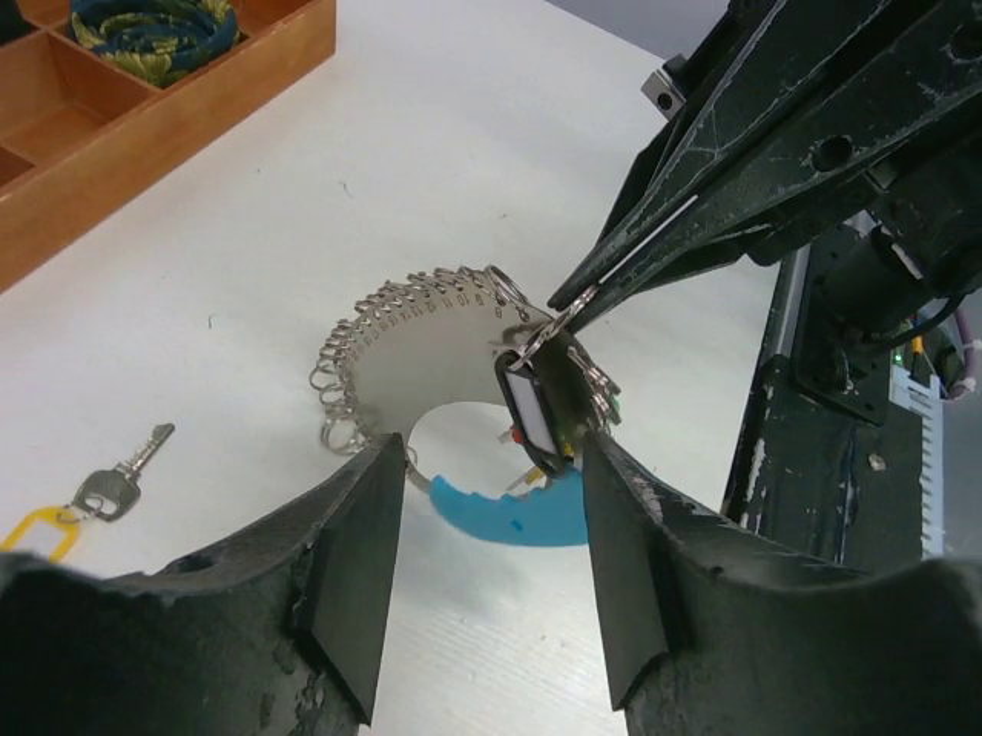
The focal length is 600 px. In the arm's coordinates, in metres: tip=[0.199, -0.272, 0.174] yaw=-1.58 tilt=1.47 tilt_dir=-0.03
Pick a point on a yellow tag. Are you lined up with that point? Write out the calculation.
Yellow tag: pixel (49, 529)
Going straight down, the gripper lands at: (425, 597)
Gap right in the picture ≈ -0.166 m
Gap up in the picture ≈ 0.019 m
Picture right, in the arm's axes = (cos(yaw), sin(yaw)) = (cos(-1.58), sin(-1.58)) = (-0.009, -1.000)
Picture up, in the arm's axes = (-sin(yaw), cos(yaw)) = (1.000, -0.009)
Move = gap right × picture right + gap up × picture up = -0.166 × (-0.009, -1.000) + 0.019 × (1.000, -0.009) = (0.020, 0.166) m
New position = tip + move = (0.199, -0.272) + (0.020, 0.166) = (0.219, -0.106) m
Distance to move = √(0.020² + 0.166²) = 0.167 m
Lined up (within 0.02 m)? 0.167 ≥ 0.02, so no
